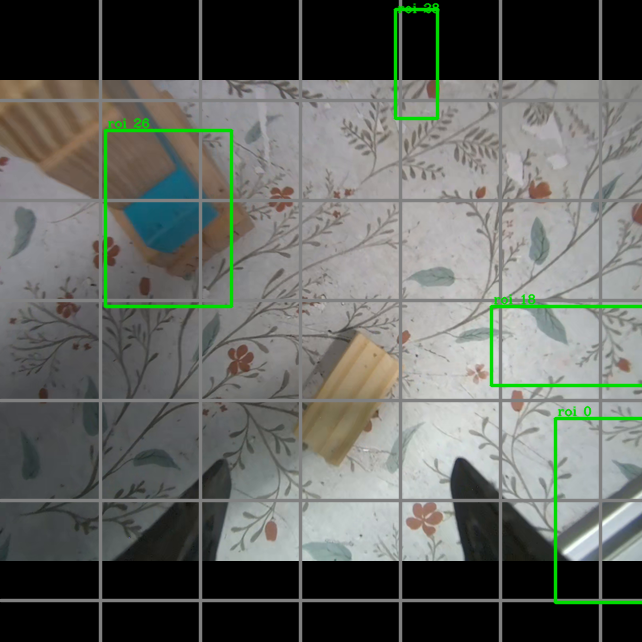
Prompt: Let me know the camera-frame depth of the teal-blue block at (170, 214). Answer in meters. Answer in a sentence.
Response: Looking through the camera, the teal-blue block at (170, 214) is about 0.114 m away.

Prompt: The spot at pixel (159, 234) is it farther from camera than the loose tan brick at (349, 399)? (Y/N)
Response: N.

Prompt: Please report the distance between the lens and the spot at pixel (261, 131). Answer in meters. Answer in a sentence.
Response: The z-distance from the camera to the spot at pixel (261, 131) is 0.156 m.

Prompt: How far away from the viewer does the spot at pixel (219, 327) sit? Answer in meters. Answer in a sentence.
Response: From the lens, the spot at pixel (219, 327) is about 0.158 m away.

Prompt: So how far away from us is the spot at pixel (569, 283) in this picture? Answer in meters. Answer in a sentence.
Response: From the viewpoint of this photo, the spot at pixel (569, 283) is 0.141 m away.

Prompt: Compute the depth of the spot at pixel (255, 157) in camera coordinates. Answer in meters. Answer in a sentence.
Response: The scene depth at the spot at pixel (255, 157) is 0.156 m.

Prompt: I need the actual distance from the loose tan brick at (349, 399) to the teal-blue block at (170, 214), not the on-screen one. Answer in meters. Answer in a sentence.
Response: In the real scene, the loose tan brick at (349, 399) and the teal-blue block at (170, 214) are separated by 0.110 m, point to point.

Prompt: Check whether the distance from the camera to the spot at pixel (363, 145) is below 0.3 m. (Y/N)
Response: Y.

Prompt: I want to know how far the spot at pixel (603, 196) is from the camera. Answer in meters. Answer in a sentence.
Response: Measured from the camera, the spot at pixel (603, 196) is 0.139 m away.

